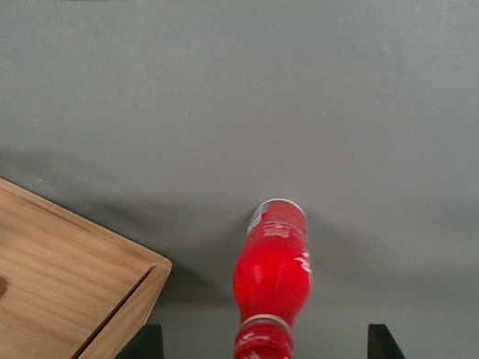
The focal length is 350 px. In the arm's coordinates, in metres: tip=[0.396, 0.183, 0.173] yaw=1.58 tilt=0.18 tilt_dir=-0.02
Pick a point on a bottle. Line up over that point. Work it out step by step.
Bottle: at (272, 279)
Going straight down, the gripper lands at: (267, 274)
Error right in the image ≈ 0.003 m
Error up in the image ≈ -0.003 m
Image right, in the arm's axes = (cos(yaw), sin(yaw)) = (cos(1.58), sin(1.58)) = (-0.009, 1.000)
Image up, in the arm's axes = (-sin(yaw), cos(yaw)) = (-1.000, -0.009)
Move = error right × image right + error up × image up = 0.003 × (-0.009, 1.000) + (-0.003) × (-1.000, -0.009) = (0.003, 0.003) m
Target = tip + move = (0.396, 0.183) + (0.003, 0.003) = (0.399, 0.186) m
Distance to move = √(0.003² + 0.003²) = 0.004 m
Already lined up (within 0.02 m)? 0.004 < 0.02, so yes
